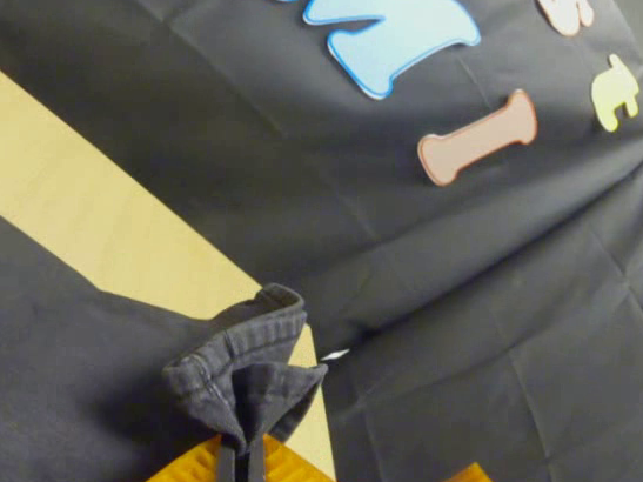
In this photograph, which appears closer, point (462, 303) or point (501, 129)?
point (501, 129)

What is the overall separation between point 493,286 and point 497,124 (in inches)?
18.95

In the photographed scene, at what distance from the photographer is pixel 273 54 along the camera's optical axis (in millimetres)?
571

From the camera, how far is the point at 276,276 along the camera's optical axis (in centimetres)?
87.3

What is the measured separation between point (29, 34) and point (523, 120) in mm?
1025

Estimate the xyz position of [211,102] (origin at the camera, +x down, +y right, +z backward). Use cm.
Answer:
(-28.0, -18.2, -60.2)

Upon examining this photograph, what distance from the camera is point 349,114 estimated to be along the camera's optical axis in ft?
2.202

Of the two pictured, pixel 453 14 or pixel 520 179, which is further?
pixel 520 179

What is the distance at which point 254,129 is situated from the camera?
2.140ft

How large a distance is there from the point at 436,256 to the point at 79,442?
3.045 ft

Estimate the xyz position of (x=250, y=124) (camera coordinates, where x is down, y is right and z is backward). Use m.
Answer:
(-0.242, -0.119, -0.644)

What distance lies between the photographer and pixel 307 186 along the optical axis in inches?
29.42

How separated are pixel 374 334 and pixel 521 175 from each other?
0.656 metres

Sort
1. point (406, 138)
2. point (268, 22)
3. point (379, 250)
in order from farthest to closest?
point (379, 250)
point (406, 138)
point (268, 22)

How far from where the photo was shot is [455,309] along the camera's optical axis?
0.968m

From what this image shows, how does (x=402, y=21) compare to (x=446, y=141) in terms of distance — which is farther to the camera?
(x=446, y=141)

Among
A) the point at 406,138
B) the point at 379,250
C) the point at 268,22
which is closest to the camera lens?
the point at 268,22

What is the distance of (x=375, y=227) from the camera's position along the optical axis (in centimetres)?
84.5

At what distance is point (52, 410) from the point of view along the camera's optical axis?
4.77 inches

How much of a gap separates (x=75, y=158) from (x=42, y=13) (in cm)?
34.7

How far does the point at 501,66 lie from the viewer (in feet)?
2.141

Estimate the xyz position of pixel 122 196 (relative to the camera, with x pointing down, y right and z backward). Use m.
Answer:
(-0.085, -0.310, -0.533)

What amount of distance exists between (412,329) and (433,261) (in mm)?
218
